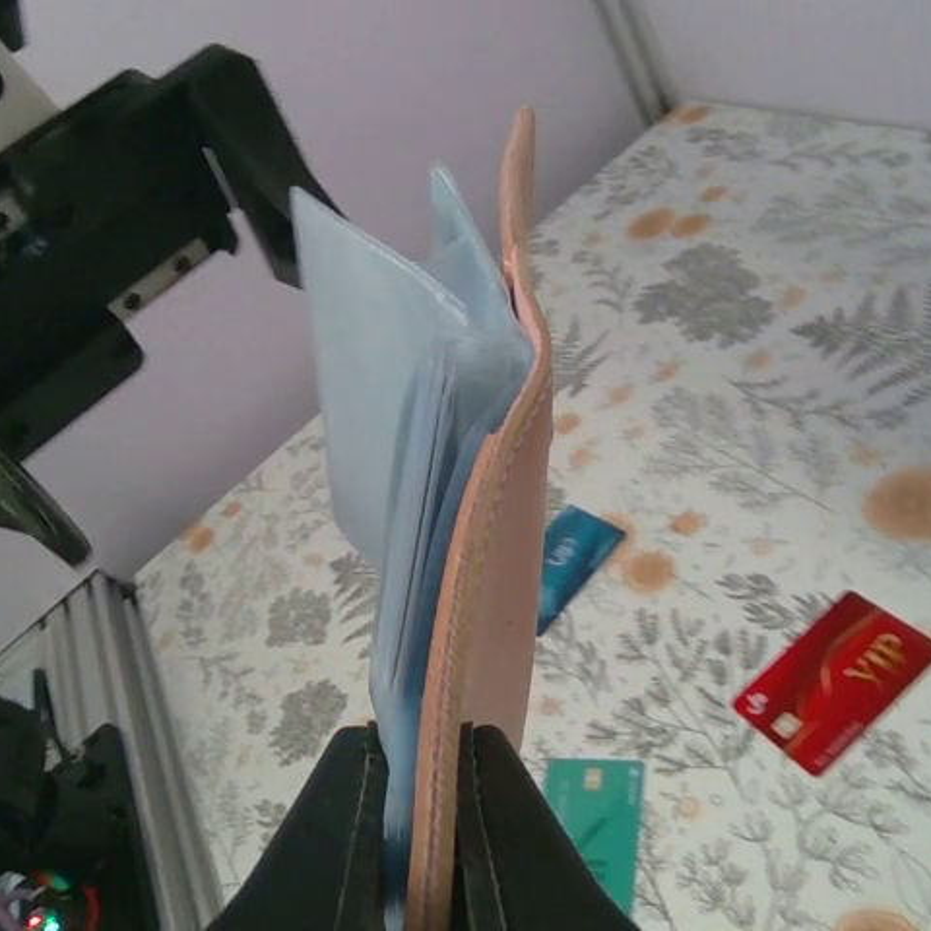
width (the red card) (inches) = 1.9
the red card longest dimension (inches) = 3.3
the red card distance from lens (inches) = 15.6
